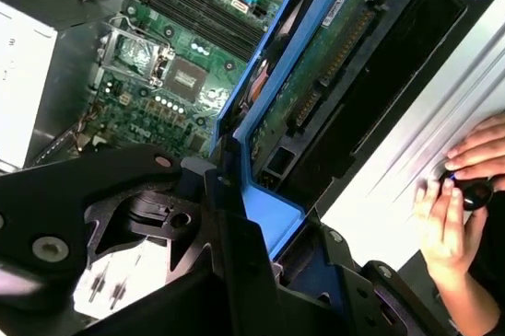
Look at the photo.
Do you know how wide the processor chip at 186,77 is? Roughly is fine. Around 4cm
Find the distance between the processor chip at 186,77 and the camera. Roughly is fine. Around 42cm
